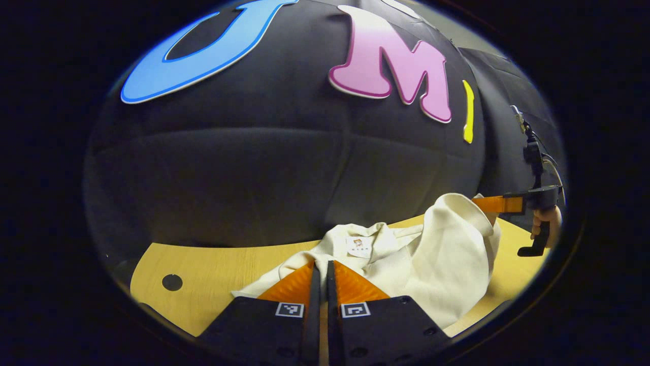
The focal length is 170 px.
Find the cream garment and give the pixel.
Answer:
(436, 264)

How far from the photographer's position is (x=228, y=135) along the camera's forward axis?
0.17 meters

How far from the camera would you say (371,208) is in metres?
0.31

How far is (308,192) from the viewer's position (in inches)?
9.76

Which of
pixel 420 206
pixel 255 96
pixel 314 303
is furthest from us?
pixel 420 206

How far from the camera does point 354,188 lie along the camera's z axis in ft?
0.90

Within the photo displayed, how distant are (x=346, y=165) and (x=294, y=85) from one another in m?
0.16

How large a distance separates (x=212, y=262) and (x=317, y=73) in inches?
15.59

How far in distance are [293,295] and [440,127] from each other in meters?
0.43

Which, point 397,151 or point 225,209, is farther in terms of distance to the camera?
point 397,151

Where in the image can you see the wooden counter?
(203,290)

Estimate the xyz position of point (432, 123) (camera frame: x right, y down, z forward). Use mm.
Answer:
(237, -159, 275)

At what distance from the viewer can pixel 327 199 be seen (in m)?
0.27

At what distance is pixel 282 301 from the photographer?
6.8cm

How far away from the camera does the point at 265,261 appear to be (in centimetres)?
25.3

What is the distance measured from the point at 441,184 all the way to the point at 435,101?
253mm

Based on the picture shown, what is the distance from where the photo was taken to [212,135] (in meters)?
0.17

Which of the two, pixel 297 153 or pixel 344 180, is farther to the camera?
pixel 344 180

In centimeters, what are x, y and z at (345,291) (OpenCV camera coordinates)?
(1.3, 7.4, 8.2)
